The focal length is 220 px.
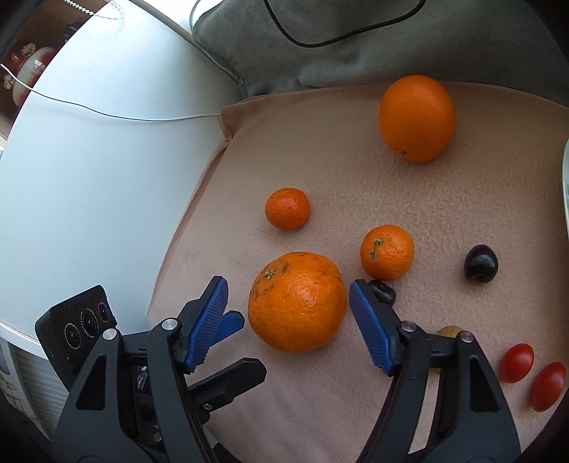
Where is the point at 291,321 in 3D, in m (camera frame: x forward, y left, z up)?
(0.117, -0.003, -0.055)

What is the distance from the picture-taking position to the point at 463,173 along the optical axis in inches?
4.87

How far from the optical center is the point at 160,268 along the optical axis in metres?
0.338

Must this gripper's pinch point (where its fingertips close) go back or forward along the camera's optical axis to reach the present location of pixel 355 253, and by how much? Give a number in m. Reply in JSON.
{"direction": "forward", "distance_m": 0.032}

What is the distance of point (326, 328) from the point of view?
120 millimetres

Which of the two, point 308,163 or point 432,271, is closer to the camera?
point 432,271

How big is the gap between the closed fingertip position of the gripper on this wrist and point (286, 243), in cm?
7.8

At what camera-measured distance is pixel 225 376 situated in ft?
0.304

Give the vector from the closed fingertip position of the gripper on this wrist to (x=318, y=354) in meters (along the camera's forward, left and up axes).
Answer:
(0.013, -0.023, -0.060)

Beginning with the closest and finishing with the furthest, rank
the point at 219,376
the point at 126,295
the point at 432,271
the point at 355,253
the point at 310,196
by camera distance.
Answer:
the point at 219,376 < the point at 432,271 < the point at 355,253 < the point at 310,196 < the point at 126,295

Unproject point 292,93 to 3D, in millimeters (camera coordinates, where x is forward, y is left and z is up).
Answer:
(276, -10, 189)

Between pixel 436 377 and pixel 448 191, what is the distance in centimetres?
13.0

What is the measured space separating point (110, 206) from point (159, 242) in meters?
0.107

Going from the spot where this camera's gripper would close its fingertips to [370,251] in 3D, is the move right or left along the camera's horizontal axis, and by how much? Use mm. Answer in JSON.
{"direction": "right", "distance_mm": 51}

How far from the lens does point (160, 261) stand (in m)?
0.337

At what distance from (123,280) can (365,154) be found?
396mm

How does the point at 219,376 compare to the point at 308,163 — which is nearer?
the point at 219,376

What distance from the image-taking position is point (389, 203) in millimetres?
157

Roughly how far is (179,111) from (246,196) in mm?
195

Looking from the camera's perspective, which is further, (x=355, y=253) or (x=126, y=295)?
(x=126, y=295)

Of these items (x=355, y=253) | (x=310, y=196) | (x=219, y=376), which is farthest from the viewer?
(x=310, y=196)

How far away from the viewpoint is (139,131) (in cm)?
25.6

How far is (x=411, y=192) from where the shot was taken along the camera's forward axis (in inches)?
5.85

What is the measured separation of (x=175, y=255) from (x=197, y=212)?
0.082m

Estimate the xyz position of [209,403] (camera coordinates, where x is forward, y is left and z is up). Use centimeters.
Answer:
(7.9, 3.9, -9.2)

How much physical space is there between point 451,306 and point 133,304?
443 millimetres

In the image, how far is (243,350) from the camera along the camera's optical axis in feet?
0.594
